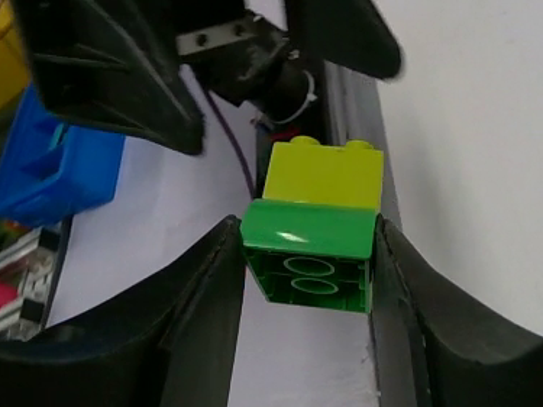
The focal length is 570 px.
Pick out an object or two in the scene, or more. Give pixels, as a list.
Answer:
- green brick [309,261]

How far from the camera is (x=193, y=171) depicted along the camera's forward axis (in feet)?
2.350

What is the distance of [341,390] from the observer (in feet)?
1.457

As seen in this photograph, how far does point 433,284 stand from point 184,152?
10.7 centimetres

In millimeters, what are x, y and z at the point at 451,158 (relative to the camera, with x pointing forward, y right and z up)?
(459, 150, 37)

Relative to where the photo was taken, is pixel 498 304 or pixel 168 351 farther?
pixel 498 304

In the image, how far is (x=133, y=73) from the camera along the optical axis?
0.186 m

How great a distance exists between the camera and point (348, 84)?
1.964 feet

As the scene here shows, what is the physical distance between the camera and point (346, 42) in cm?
23.4

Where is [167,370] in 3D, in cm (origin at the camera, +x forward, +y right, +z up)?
(7.8, -1.3, -2.2)

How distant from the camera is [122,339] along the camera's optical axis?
74mm

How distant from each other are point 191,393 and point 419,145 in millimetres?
429

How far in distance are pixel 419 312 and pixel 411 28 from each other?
52.4 centimetres

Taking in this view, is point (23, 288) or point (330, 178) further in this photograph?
point (23, 288)

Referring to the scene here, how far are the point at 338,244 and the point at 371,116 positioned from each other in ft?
1.427

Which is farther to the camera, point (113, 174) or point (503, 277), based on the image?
point (113, 174)

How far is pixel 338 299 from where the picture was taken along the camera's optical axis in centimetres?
16.2

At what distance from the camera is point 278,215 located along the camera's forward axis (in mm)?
138
